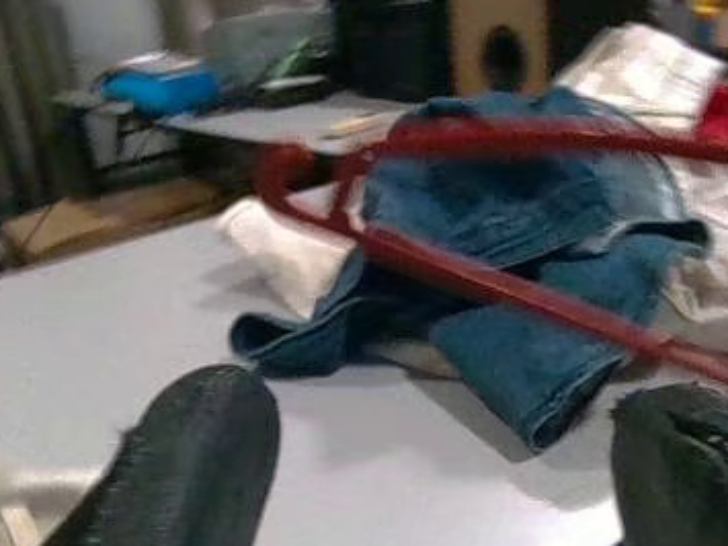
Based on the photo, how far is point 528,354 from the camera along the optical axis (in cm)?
47.6

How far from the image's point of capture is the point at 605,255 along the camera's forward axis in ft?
1.65

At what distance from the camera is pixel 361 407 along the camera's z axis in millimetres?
486

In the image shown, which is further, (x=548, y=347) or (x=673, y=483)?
(x=548, y=347)

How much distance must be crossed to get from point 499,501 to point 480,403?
0.09 meters

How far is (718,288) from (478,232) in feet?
0.54

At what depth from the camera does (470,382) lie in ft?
1.60

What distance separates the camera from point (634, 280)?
19.27 inches

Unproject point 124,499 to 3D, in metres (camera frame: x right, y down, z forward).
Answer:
(-0.020, 0.019, 0.068)

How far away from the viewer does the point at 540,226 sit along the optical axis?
524 mm

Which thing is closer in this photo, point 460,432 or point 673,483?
point 673,483

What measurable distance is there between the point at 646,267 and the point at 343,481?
8.64 inches

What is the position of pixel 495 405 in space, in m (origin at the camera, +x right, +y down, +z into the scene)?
(0.074, 0.075, 0.465)

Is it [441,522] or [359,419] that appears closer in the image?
[441,522]

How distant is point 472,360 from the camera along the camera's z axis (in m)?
0.49

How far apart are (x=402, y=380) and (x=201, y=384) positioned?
425 mm

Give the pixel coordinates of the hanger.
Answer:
(569,138)

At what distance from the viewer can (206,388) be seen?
3.57 inches
